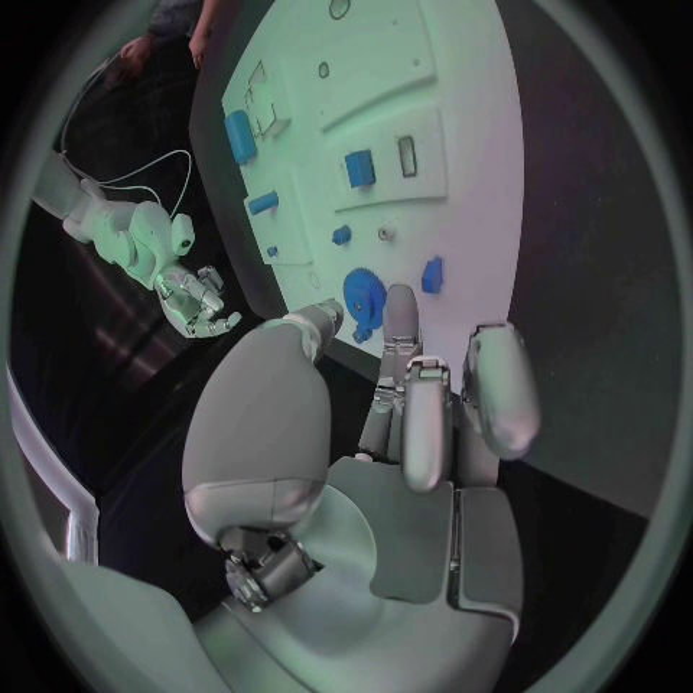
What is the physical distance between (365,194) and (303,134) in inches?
3.89

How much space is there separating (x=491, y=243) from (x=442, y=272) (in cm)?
4.8

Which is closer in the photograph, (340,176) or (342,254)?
(340,176)

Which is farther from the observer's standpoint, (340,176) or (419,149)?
(340,176)

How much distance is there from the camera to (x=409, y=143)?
0.11 m

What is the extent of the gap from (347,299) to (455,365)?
0.14 metres

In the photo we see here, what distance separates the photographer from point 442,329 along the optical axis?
7.20 inches

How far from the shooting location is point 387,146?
11.8 cm

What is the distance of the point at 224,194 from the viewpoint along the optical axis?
15.47 inches

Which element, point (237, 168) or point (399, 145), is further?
point (237, 168)

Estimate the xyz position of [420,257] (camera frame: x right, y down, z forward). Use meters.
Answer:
(0.064, -0.063, 0.160)

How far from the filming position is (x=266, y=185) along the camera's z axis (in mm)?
235

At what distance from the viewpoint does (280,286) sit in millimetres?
404

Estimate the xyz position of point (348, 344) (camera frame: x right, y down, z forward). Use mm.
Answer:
(0, -3, 330)

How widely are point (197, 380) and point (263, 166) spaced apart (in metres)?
1.21

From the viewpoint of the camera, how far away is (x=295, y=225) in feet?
0.79

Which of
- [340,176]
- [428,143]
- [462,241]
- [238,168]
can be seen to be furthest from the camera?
[238,168]

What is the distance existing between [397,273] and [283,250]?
19.6 centimetres

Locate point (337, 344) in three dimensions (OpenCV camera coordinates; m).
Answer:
(-0.021, -0.004, 0.360)

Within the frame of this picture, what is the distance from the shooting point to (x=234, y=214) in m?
0.41

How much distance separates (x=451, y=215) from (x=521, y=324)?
90 mm

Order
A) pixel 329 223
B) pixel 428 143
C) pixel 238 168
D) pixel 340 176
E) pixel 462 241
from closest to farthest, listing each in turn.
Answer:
pixel 428 143 → pixel 462 241 → pixel 340 176 → pixel 329 223 → pixel 238 168

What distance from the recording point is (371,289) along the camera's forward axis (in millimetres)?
207
